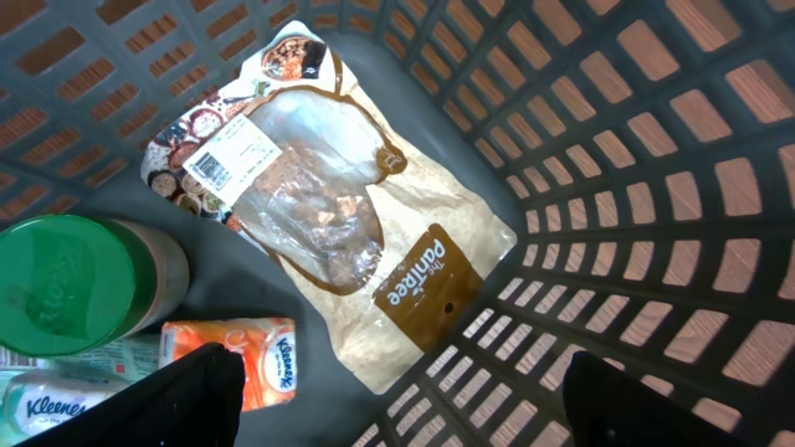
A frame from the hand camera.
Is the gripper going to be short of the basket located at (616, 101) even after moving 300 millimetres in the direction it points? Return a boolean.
False

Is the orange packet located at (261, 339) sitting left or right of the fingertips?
left

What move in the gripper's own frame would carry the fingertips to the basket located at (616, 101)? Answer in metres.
0.101 to the right / 0.042 up / 0.121 forward

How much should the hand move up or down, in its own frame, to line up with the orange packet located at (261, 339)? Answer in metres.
0.099 down

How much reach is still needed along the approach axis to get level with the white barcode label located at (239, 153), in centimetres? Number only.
17.5

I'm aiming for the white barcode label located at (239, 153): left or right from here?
left

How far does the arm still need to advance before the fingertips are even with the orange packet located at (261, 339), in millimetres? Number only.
118

